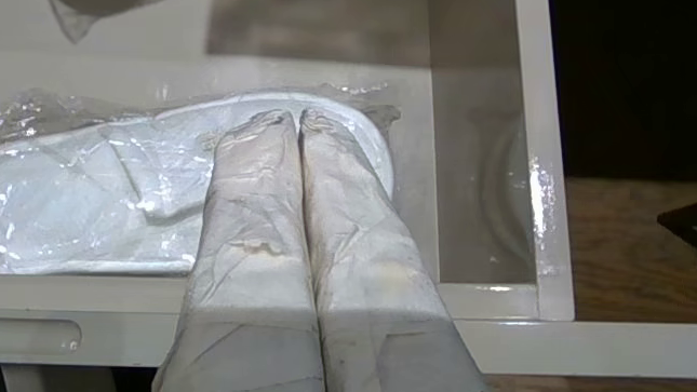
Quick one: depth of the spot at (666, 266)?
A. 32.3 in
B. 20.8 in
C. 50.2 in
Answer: A. 32.3 in
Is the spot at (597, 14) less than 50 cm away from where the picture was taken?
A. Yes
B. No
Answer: B. No
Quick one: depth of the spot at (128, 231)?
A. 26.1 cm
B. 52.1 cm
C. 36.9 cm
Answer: C. 36.9 cm
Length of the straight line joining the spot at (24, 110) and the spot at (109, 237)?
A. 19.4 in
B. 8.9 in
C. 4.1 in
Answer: C. 4.1 in
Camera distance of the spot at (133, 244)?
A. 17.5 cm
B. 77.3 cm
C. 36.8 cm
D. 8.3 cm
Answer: C. 36.8 cm
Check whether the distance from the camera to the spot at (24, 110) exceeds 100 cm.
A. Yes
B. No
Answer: B. No
